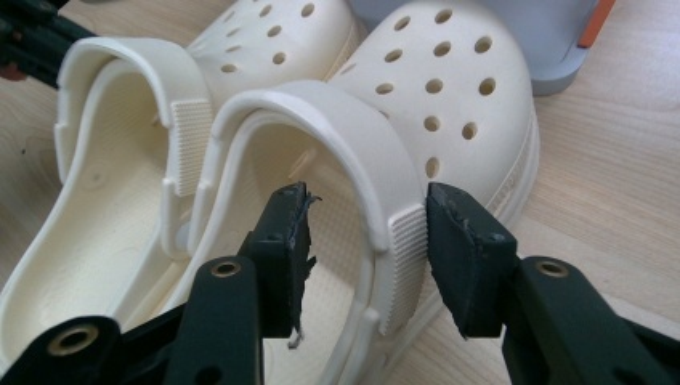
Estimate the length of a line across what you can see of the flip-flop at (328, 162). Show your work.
Physical span ≈ 5.9 cm
Edge pixels: (242, 93), (426, 241)
Apparent span = √((426 - 242)² + (241 - 93)²) = 236 px
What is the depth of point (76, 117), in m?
0.17
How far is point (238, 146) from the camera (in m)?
0.11
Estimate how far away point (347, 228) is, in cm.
19.3
